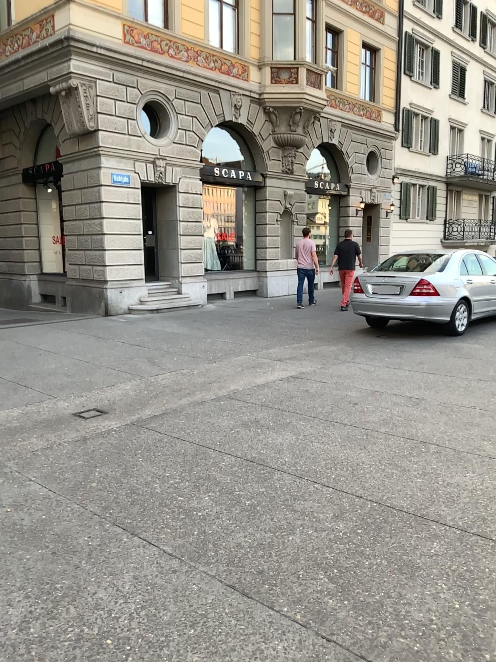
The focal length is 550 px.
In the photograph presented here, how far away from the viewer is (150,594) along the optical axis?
236 centimetres

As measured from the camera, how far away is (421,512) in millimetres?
3031

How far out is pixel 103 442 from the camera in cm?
422

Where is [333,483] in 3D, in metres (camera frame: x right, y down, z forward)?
(0.52, 0.96, 3.43)

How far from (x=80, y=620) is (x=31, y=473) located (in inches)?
65.8

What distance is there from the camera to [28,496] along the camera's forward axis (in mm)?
3346

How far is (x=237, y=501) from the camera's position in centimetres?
320

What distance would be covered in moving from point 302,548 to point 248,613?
539 mm

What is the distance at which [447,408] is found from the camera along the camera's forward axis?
4832 millimetres

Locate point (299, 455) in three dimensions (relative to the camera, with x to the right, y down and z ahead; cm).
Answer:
(36, 89, 392)

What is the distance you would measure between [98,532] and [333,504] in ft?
4.27

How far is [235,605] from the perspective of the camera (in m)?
2.28

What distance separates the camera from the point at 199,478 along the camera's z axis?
3.54 meters

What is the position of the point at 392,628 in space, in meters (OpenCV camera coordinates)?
(0.55, 1.15, 2.12)

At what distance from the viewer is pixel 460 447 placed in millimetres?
3945
